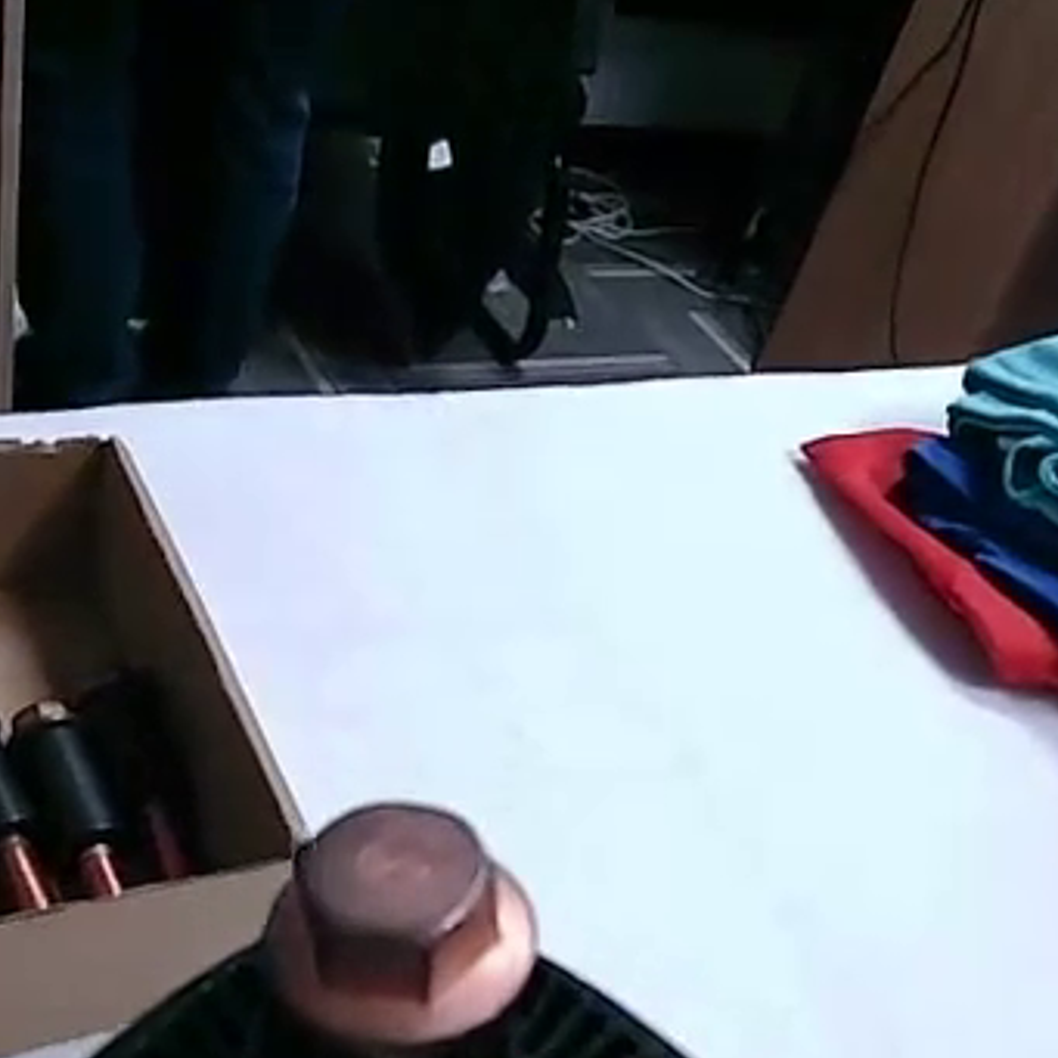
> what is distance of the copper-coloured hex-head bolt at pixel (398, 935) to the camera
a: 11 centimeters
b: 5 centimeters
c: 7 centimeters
a
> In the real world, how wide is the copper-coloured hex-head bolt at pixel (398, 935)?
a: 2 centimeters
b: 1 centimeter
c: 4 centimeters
a
